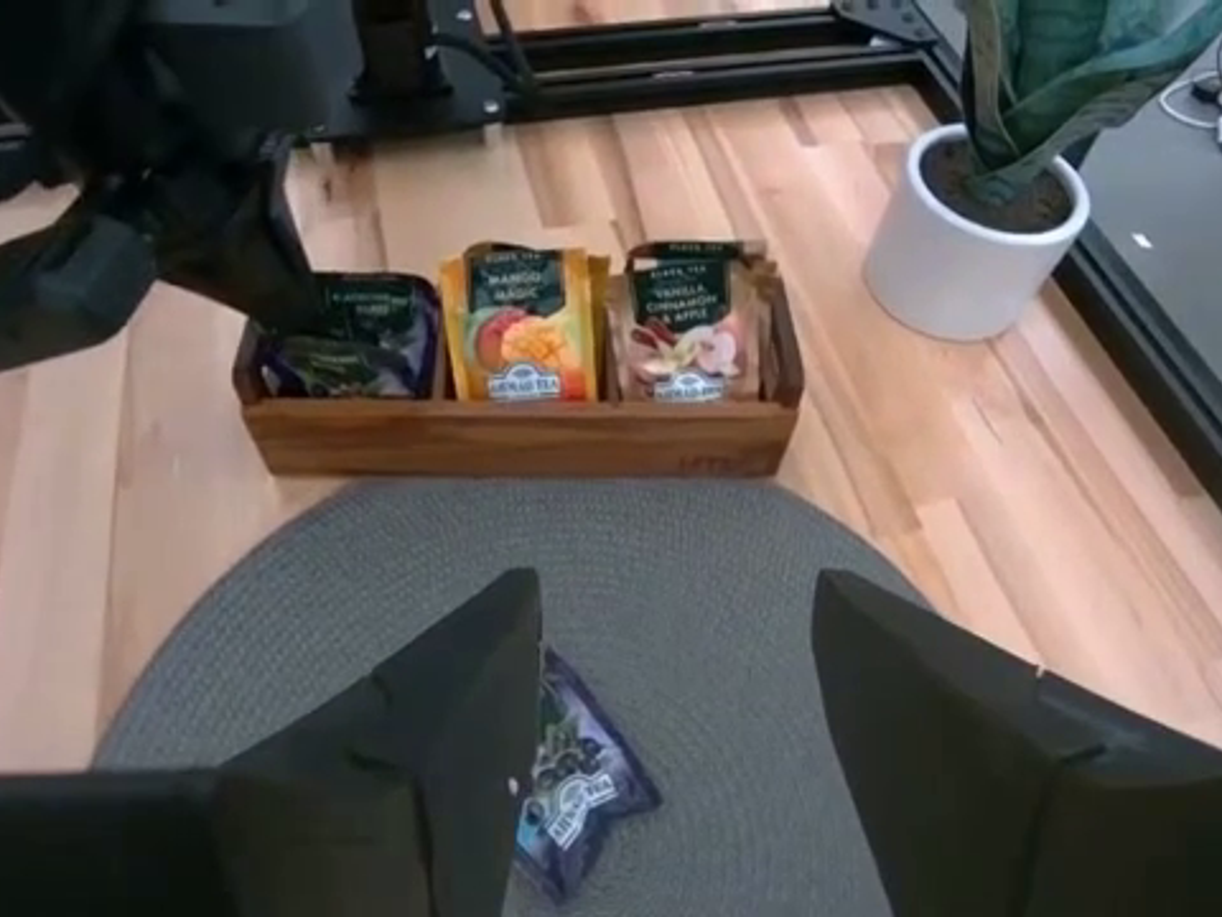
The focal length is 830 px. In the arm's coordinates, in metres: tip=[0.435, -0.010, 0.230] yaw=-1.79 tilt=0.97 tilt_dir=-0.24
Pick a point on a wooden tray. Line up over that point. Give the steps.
Wooden tray: at (449, 436)
Where the gripper would land: (612, 878)
Error right in the image ≈ -0.077 m
Error up in the image ≈ 0.175 m
Image right, in the arm's axes = (cos(yaw), sin(yaw)) = (cos(-1.79), sin(-1.79)) = (-0.217, -0.976)
Image up, in the arm's axes = (-sin(yaw), cos(yaw)) = (0.976, -0.217)
Move = error right · image right + error up · image up = -0.077 · (-0.217, -0.976) + 0.175 · (0.976, -0.217) = (0.188, 0.037) m
Goal = tip + move = (0.435, -0.010) + (0.188, 0.037) = (0.623, 0.027) m
Distance to move = √(0.188² + 0.037²) = 0.192 m
Lined up before the move (within 0.02 m)? 0.192 ≥ 0.02, so no
